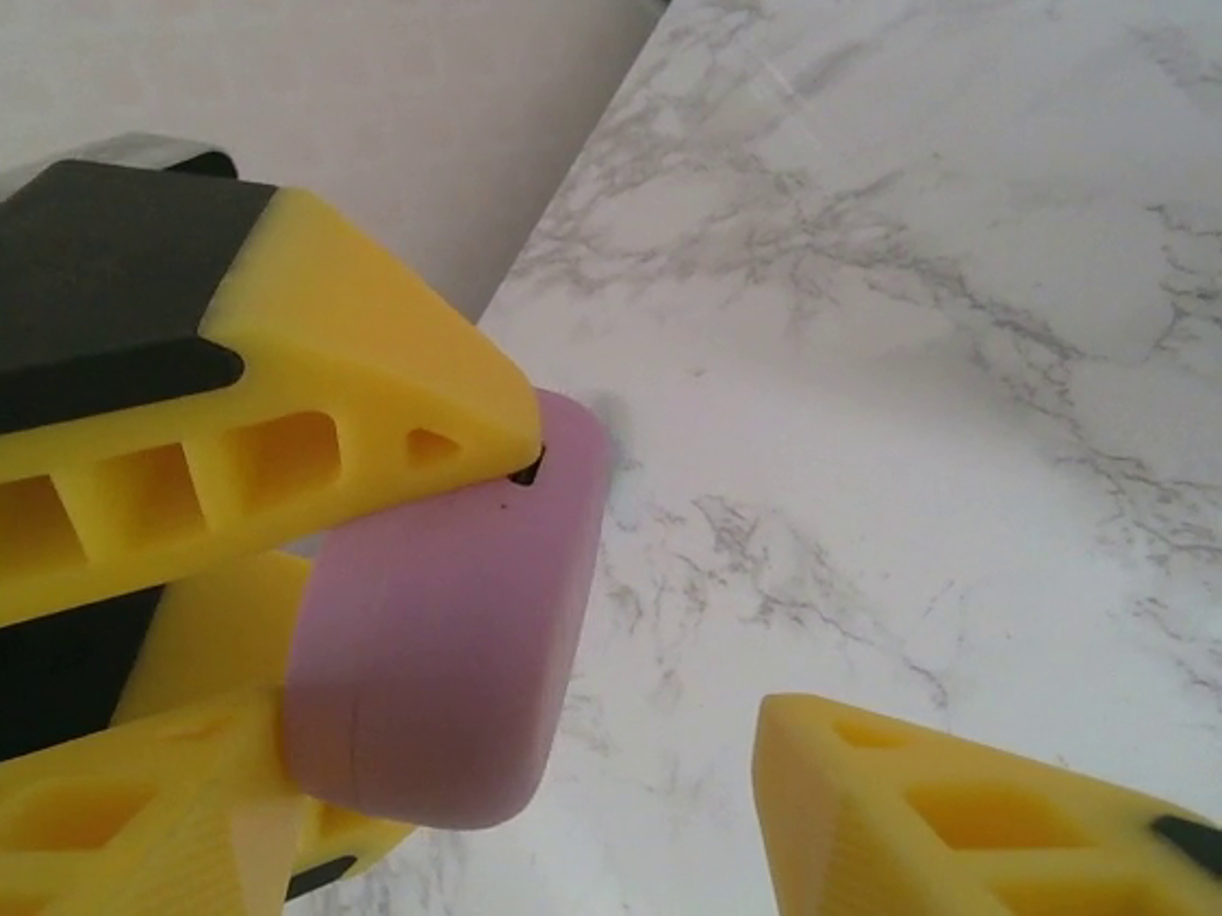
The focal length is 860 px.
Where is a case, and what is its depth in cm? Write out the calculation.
Location: (452, 613)
Edge pixels: (313, 569), (581, 632)
Apparent size = sqrt((581 - 313)**2 + (632 - 569)**2) = 275 px
Actual size ~ 2.8 cm
Distance from the camera = focal length * actual size / apparent size = 860 * 2.8 / 275 = 8.8 cm
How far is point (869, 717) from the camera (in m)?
0.083
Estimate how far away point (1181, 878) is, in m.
0.057
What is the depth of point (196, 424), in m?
0.074
